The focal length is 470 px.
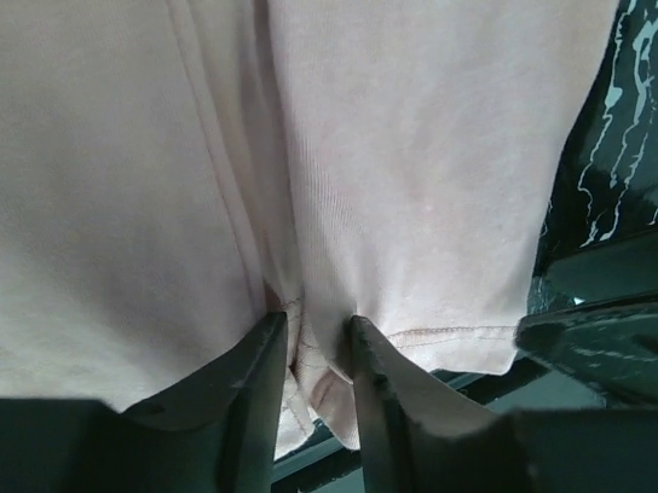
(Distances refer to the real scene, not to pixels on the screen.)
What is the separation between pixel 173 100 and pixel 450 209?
8.5 cm

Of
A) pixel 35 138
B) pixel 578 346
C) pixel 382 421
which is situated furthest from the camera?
pixel 578 346

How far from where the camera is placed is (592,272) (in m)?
0.186

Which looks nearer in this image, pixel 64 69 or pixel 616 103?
pixel 64 69

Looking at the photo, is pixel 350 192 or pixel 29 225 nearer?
pixel 29 225

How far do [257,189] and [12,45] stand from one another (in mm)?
56

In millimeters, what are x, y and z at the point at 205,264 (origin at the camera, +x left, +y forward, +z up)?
(32, 121, -5)

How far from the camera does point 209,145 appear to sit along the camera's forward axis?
0.350 feet

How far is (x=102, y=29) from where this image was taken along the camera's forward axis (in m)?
0.087

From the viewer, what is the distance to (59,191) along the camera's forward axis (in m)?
0.101

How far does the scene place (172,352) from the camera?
0.132 m

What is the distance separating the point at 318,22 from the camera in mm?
98

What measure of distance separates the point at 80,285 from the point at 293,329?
2.36 inches

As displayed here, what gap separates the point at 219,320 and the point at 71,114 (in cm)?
6.4

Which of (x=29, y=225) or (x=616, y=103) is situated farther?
(x=616, y=103)

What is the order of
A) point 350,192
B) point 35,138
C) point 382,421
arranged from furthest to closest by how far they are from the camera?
point 350,192, point 35,138, point 382,421

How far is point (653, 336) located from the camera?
13.5 centimetres

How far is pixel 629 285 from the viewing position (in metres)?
0.180

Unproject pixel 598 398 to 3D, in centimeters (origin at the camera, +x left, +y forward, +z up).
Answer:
(-16.3, 28.1, -9.2)

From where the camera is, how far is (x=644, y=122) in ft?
0.578

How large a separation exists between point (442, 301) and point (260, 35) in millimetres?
105

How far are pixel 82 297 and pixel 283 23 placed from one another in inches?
3.09

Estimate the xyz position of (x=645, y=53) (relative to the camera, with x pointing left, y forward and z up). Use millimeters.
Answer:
(-104, 158, 63)
